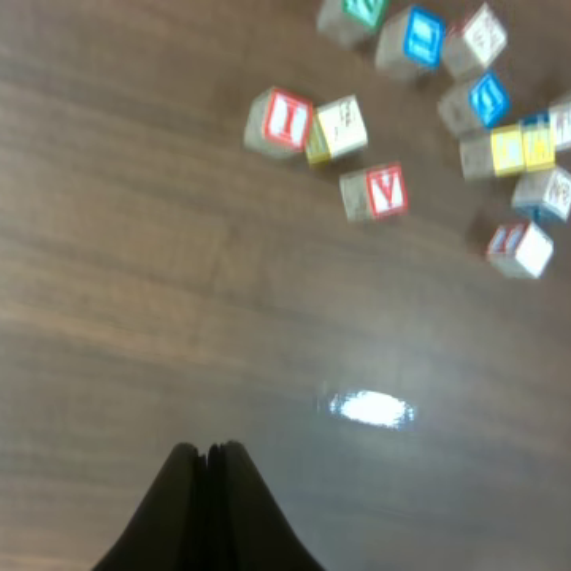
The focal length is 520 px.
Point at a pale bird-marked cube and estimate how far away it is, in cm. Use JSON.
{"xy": [519, 252], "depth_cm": 38.6}
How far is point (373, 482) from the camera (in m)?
0.391
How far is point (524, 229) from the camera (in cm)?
39.2
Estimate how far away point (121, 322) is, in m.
0.323
